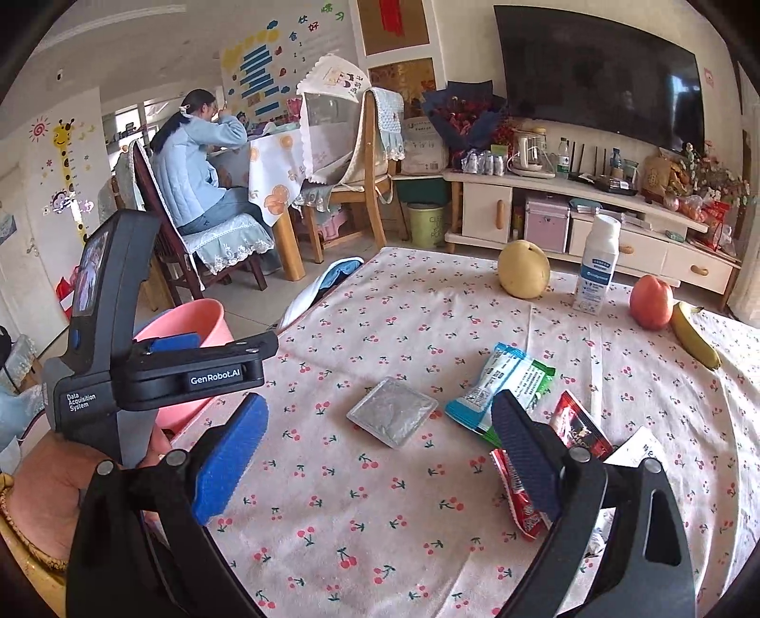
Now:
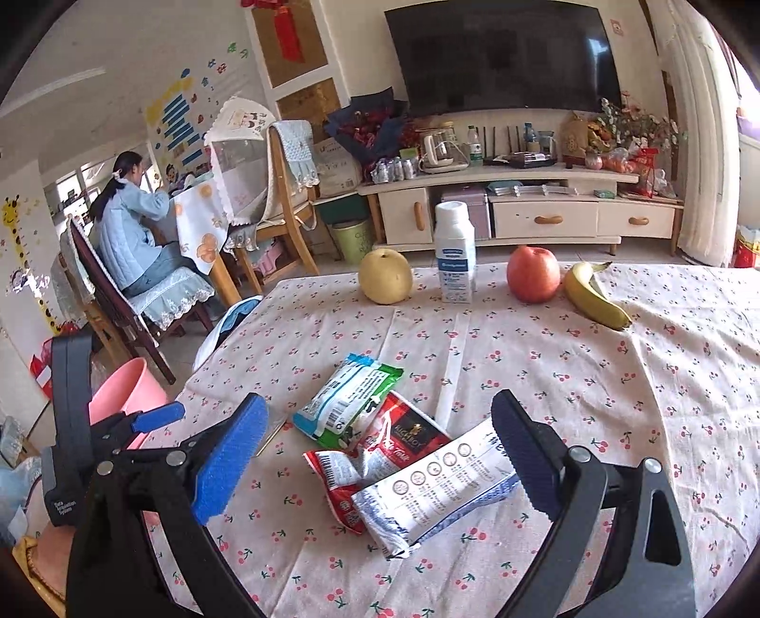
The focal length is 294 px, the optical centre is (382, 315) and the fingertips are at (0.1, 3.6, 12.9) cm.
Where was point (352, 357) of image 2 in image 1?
[502, 347]
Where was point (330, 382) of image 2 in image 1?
[493, 371]
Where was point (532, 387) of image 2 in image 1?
[656, 406]
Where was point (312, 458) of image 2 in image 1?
[498, 455]
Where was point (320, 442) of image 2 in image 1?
[487, 438]
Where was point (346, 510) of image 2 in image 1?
[528, 514]
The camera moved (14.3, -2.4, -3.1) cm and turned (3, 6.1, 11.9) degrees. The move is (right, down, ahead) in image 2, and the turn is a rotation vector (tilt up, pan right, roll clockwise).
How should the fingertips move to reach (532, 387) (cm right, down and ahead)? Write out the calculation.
In image 1: (656, 406)
Lens distortion: too large to triangulate
Estimated depth: about 25.8 cm
Right of the camera: about 14.9 cm
Down from the camera: about 7.2 cm
Offset = (right, down, depth) - fingertips = (14.9, 7.2, 25.8) - (0.1, 3.6, 12.9) = (14.8, 3.6, 12.9) cm
Between the fingers? no
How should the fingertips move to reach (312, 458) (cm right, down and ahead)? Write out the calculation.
In image 1: (498, 455)
Lens distortion: too large to triangulate
Estimated depth: about 21.8 cm
Right of the camera: about -5.8 cm
Down from the camera: about 11.9 cm
Offset = (right, down, depth) - fingertips = (-5.8, 11.9, 21.8) - (0.1, 3.6, 12.9) = (-5.9, 8.3, 8.9) cm
Between the fingers? no
